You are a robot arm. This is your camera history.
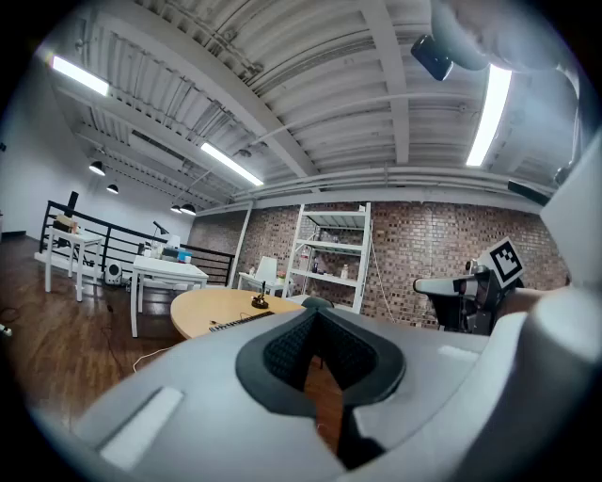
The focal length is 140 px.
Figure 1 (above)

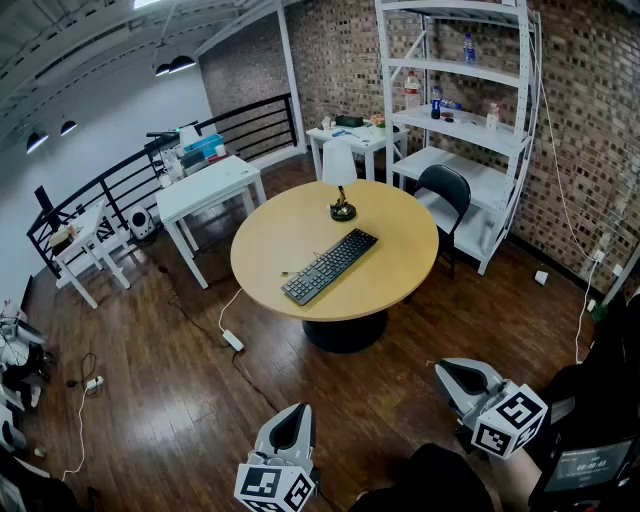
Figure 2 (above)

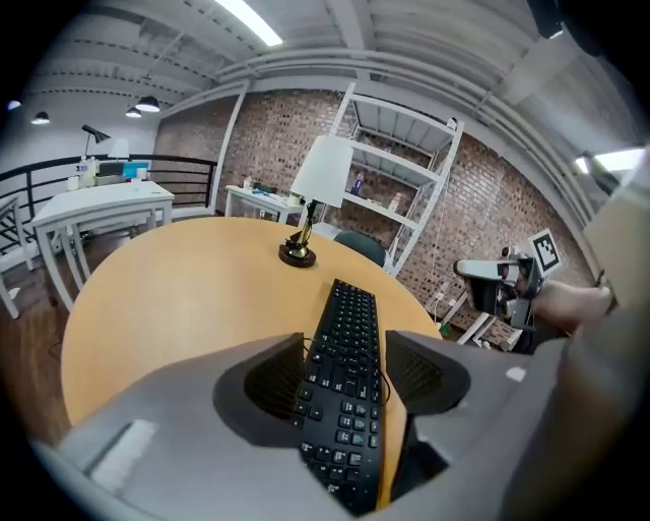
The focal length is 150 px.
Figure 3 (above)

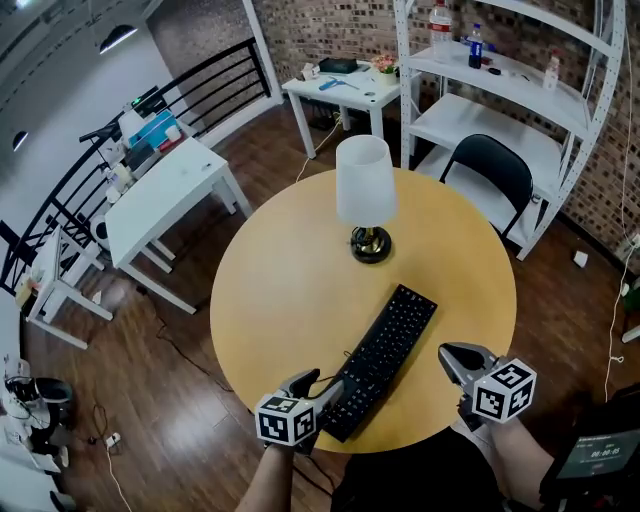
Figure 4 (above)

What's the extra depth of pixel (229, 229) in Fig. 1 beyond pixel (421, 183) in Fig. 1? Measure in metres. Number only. 2.6
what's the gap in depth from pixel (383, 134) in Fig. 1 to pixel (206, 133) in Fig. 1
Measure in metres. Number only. 0.4
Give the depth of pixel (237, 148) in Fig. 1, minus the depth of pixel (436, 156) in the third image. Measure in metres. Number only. 1.0
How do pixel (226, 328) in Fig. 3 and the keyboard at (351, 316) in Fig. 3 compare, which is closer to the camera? pixel (226, 328) in Fig. 3
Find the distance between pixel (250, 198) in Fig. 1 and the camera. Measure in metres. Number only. 3.8
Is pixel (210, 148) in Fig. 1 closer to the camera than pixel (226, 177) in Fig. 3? Yes
